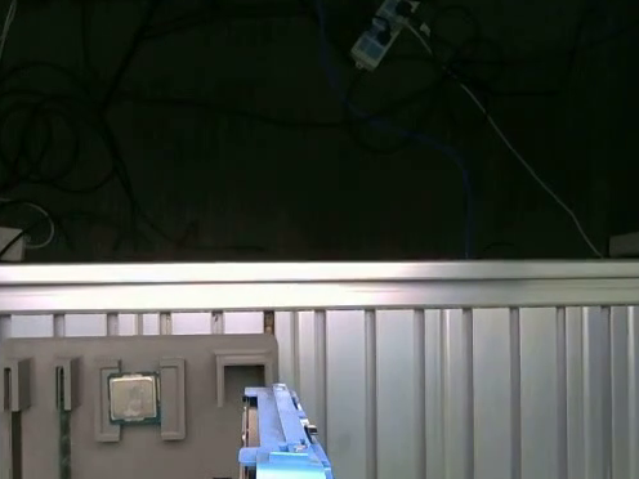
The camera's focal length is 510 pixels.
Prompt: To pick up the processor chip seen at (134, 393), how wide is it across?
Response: approximately 0.034 m

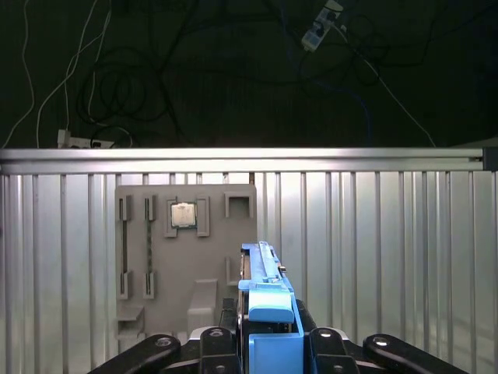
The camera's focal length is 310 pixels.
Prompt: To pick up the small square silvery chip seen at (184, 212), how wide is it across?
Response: approximately 0.034 m

